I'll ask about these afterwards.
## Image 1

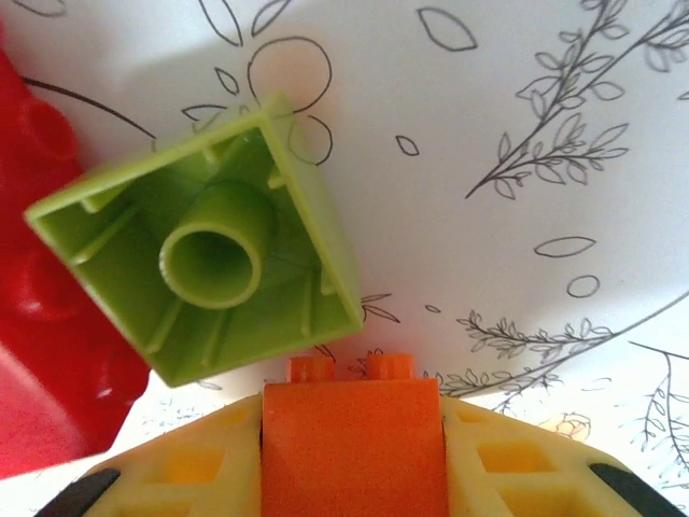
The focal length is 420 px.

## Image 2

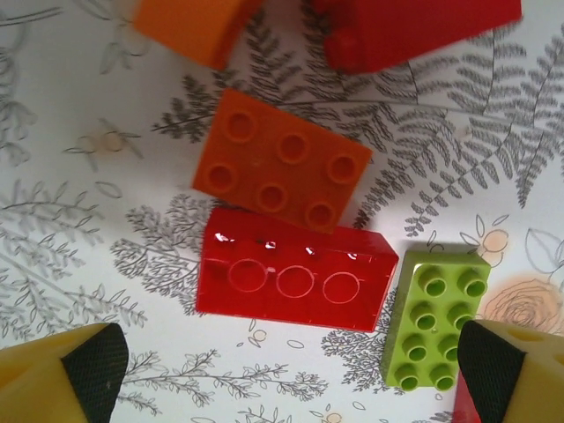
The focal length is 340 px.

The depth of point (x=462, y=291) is 5.2 in.
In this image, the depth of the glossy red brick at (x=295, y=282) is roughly 4.6 in.
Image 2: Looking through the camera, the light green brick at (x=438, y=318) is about 5.5 in away.
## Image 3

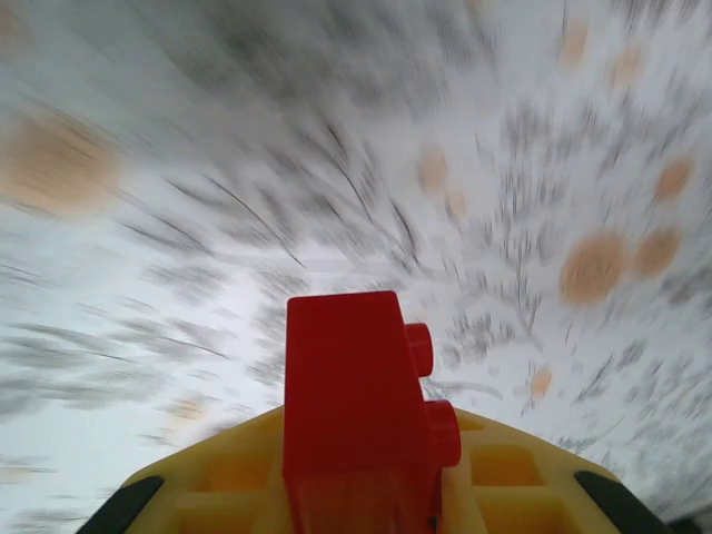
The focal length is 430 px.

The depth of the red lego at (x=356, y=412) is 2.5 in.
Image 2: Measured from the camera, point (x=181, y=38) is 3.1 in away.
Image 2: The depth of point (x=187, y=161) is 4.8 in.
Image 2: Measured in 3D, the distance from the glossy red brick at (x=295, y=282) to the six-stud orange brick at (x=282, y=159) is 1.7 in.
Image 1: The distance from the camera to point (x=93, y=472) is 2.4 in.
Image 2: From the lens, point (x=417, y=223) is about 5.3 in away.
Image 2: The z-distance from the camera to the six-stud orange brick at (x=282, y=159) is 3.9 in.
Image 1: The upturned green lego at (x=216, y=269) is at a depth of 2.5 in.
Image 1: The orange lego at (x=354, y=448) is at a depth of 2.8 in.
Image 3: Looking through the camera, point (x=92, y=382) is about 6.0 in away.
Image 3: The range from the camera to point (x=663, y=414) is 11.4 in.
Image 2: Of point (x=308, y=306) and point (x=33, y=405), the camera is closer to point (x=33, y=405).
